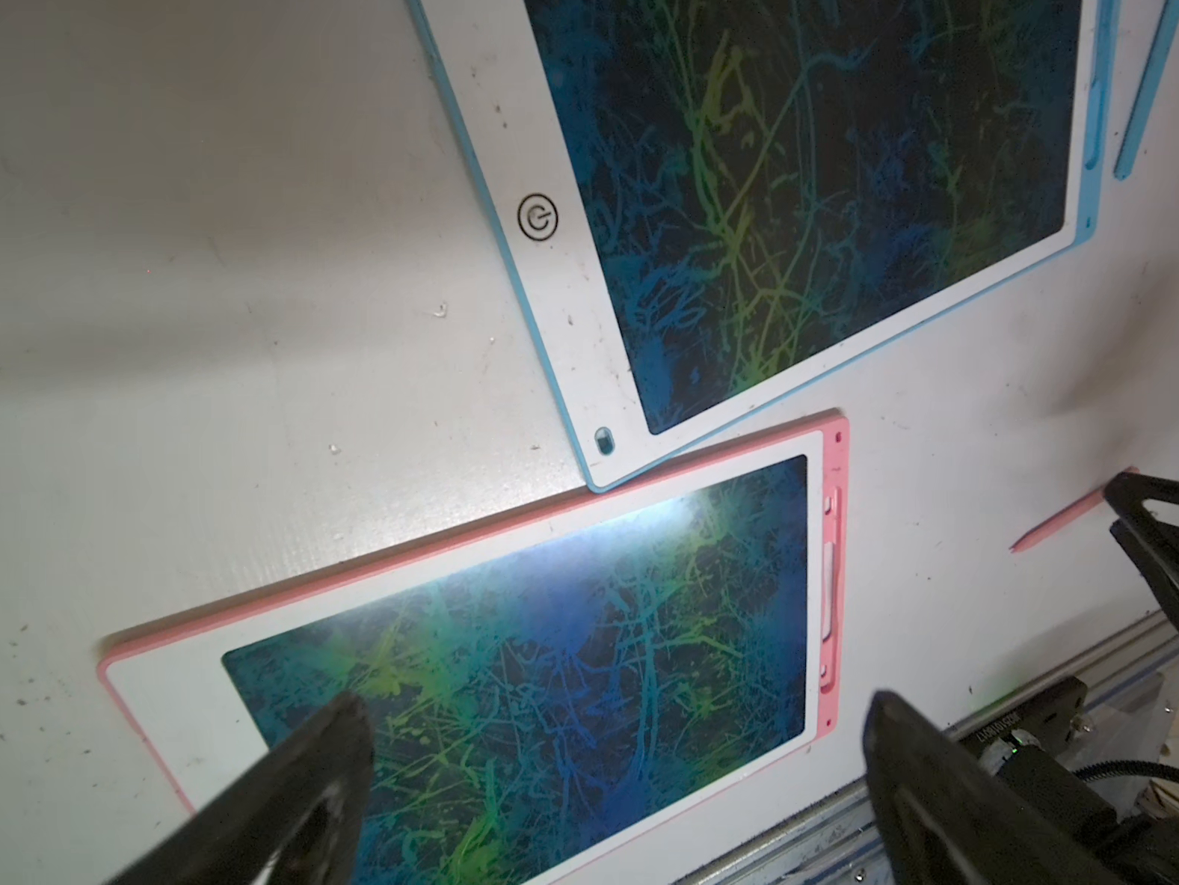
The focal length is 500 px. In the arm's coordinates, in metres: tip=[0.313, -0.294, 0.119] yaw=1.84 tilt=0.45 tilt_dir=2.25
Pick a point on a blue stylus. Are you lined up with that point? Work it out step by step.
Blue stylus: at (1131, 147)
Going straight down, the gripper lands at: (504, 499)
Error right in the picture ≈ 0.325 m
Error up in the picture ≈ 0.131 m
Picture right, in the arm's axes = (cos(yaw), sin(yaw)) = (cos(1.84), sin(1.84)) = (-0.266, 0.964)
Picture up, in the arm's axes = (-sin(yaw), cos(yaw)) = (-0.964, -0.266)
Move = error right · picture right + error up · picture up = 0.325 · (-0.266, 0.964) + 0.131 · (-0.964, -0.266) = (-0.213, 0.278) m
Target = tip + move = (0.313, -0.294) + (-0.213, 0.278) = (0.100, -0.016) m
Length of the move = √((-0.213)² + 0.278²) = 0.350 m
Lined up (within 0.02 m)? 0.350 ≥ 0.02, so no
